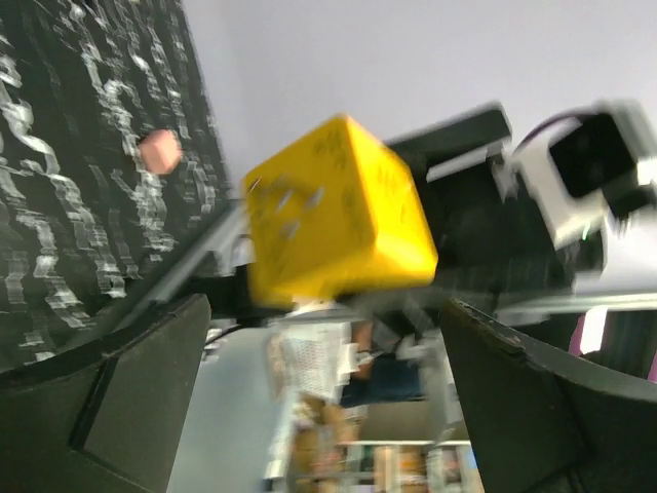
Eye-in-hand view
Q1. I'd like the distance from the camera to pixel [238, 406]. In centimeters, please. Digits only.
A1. 72.6

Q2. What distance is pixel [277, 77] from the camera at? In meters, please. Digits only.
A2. 0.718

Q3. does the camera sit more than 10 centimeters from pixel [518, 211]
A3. Yep

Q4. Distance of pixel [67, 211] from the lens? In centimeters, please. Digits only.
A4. 38.2

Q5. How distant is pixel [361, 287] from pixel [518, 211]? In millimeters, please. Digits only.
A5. 114

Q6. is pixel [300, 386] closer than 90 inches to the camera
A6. Yep

